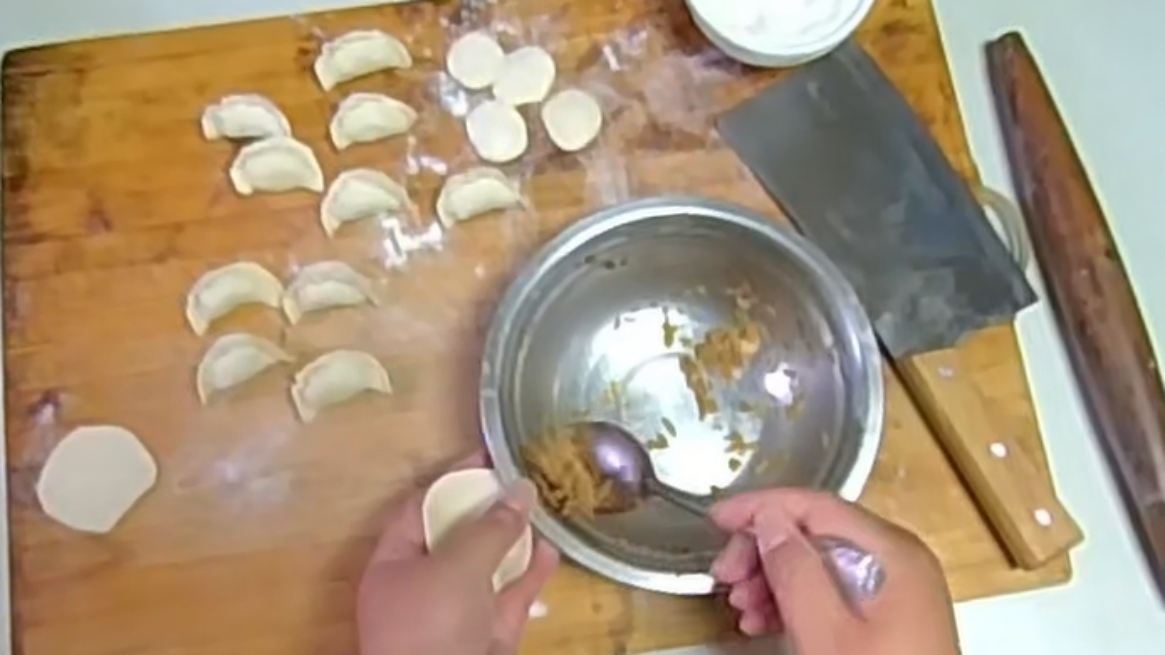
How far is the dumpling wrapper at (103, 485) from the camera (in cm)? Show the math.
Edges: (133, 433), (52, 518)
Real size: about 5.7 cm
Apparent size = sqrt((133 - 52)^2 + (518 - 433)^2) = 117 px
Focal length: about 1180 px
Depth = focal length * real size / apparent size = 1180 * 5.7 / 117 = 57.5 cm
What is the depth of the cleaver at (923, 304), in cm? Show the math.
Edges: (773, 85), (1082, 540)
Real size: about 27.5 cm
Apparent size = sqrt((1082 - 773)^2 + (540 - 85)^2) = 550 px
Depth = focal length * real size / apparent size = 1180 * 27.5 / 550 = 59.0 cm
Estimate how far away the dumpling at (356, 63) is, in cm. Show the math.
Edges: (314, 71), (405, 45)
Real size: about 5.0 cm
Apparent size = sqrt((405 - 314)^2 + (71 - 45)^2) = 95 px
Depth = focal length * real size / apparent size = 1180 * 5.0 / 95 = 62.1 cm
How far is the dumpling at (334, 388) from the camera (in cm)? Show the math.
Edges: (292, 400), (385, 367)
Real size: about 4.7 cm
Apparent size = sqrt((385 - 292)^2 + (400 - 367)^2) = 99 px
Depth = focal length * real size / apparent size = 1180 * 4.7 / 99 = 56.0 cm
